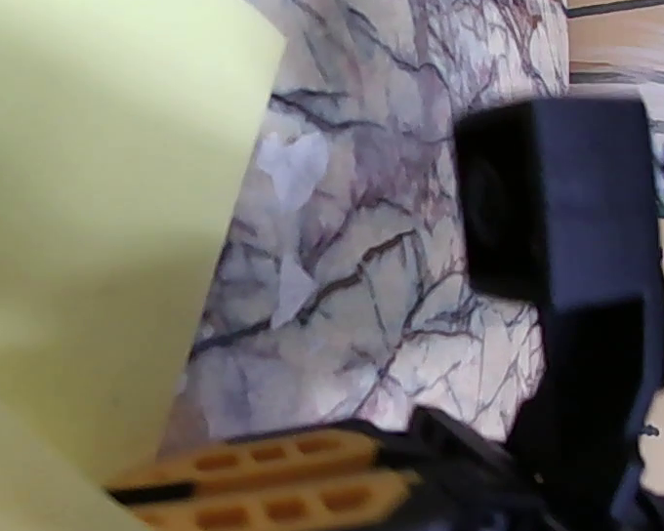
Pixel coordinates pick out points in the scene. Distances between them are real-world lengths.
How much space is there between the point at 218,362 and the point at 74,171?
0.219ft

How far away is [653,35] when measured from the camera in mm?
660

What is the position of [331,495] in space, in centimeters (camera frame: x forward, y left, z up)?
(11.9, -0.1, -4.3)

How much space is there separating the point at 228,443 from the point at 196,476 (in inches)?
0.74

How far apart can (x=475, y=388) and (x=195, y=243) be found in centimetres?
27.7

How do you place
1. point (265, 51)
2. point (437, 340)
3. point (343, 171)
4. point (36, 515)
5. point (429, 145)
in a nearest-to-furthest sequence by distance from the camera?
1. point (36, 515)
2. point (265, 51)
3. point (343, 171)
4. point (429, 145)
5. point (437, 340)

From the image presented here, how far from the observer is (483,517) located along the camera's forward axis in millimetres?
111

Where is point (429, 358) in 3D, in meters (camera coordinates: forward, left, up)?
(0.306, -0.047, -0.043)

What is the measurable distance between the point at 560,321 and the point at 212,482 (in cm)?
8.0

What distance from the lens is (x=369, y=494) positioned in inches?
4.64

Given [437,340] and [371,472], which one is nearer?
[371,472]

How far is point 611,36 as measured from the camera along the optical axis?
68.5 cm

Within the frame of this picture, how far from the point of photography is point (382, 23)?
0.23m

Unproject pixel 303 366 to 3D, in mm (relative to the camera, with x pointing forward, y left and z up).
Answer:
(202, 9, -31)

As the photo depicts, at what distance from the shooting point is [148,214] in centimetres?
13.8

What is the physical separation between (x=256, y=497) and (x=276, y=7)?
5.07 inches

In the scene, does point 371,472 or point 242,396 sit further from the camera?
point 242,396

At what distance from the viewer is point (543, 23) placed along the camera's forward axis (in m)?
0.52

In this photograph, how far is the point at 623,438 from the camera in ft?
0.41

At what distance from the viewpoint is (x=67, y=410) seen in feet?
0.40

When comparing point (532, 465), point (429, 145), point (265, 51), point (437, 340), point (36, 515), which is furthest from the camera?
point (437, 340)

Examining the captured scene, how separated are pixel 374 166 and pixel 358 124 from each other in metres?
0.02

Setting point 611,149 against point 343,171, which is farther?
point 343,171
